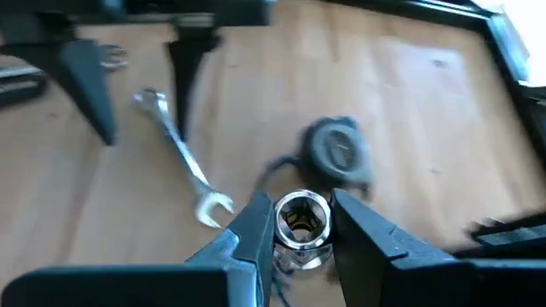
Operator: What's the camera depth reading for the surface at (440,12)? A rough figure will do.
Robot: approximately 400 mm
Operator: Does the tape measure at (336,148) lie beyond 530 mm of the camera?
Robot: no
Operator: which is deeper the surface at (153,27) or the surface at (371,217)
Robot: the surface at (153,27)
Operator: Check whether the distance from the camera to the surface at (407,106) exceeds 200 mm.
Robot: yes
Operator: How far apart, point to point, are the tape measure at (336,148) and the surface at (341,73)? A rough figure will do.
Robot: approximately 125 mm
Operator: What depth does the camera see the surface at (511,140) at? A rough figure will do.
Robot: approximately 331 mm
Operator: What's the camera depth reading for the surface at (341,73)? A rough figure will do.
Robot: approximately 328 mm
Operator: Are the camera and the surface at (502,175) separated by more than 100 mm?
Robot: yes
